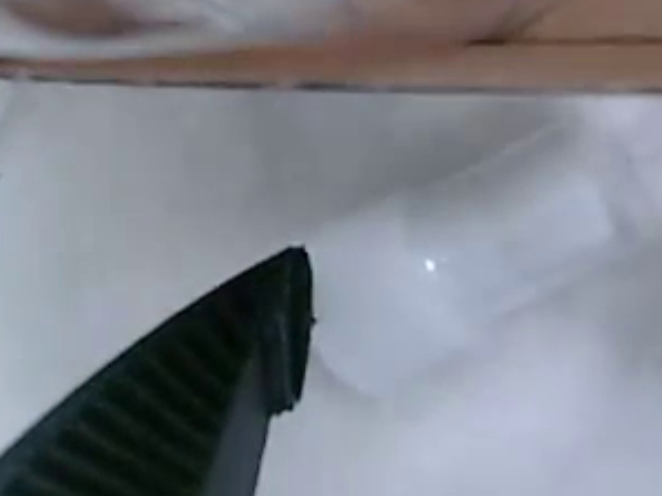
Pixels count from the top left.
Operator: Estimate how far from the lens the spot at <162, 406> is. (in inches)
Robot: It's about 4.2 in away.
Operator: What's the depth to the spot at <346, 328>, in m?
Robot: That's 0.153 m.
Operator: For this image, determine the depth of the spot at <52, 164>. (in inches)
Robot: It's 6.7 in away.
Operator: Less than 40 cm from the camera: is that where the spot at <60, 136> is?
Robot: Yep.
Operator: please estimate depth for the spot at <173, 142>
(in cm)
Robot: I'd estimate 16.2 cm.
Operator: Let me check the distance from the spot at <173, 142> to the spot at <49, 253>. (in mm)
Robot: roughly 30 mm
